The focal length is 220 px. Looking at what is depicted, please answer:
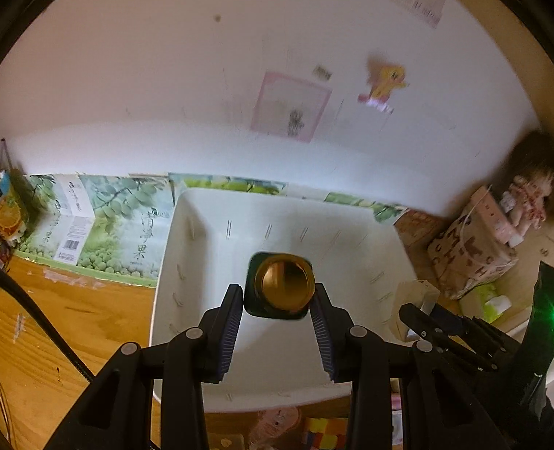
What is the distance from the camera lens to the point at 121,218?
0.977 feet

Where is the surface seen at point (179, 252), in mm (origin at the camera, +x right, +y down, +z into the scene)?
(-121, 33, 258)

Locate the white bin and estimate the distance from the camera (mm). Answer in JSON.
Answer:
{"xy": [201, 222], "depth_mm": 306}

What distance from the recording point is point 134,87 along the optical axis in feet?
0.547

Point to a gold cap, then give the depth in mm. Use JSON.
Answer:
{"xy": [284, 286], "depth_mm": 99}

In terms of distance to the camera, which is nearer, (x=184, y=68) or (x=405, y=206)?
(x=184, y=68)

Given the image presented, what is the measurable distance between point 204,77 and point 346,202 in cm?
25.1

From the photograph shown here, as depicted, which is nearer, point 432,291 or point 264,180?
point 432,291

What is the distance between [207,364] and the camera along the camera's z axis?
0.060 meters

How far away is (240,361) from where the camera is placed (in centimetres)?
22.2

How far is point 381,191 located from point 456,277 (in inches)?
10.38

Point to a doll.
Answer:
(525,201)

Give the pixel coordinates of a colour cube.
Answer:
(325, 437)

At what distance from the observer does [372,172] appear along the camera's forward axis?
28.5 cm

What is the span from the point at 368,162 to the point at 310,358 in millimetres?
263

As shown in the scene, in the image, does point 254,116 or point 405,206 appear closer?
point 254,116

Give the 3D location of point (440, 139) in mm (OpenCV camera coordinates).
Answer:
(234, -125, 241)

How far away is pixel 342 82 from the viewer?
19.2 cm

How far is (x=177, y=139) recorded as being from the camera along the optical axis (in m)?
0.225

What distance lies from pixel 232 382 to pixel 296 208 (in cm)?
23.8

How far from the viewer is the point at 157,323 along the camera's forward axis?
0.522 feet
